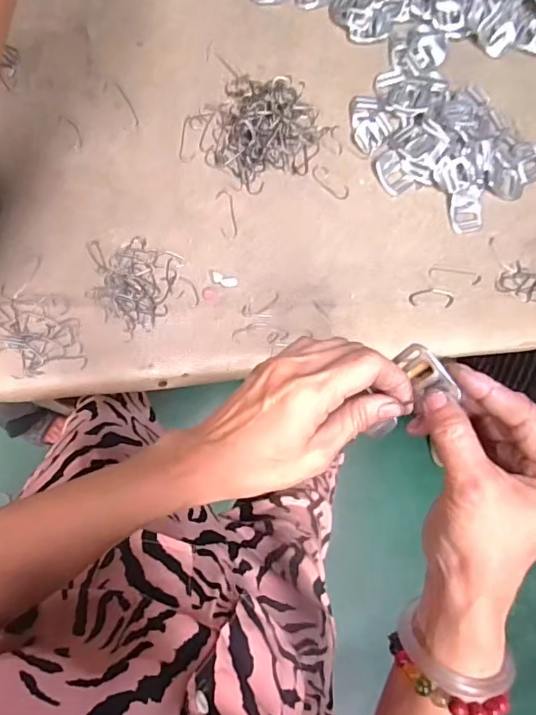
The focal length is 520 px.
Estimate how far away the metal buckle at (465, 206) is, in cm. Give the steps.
Endpoints: (466, 185), (466, 234)
True size ≈ 4.5 cm
Size in the image = 234 - 185 = 49 px
Depth = focal length · true size / size in the image = 520 · 4.5 / 49 = 47.8 cm
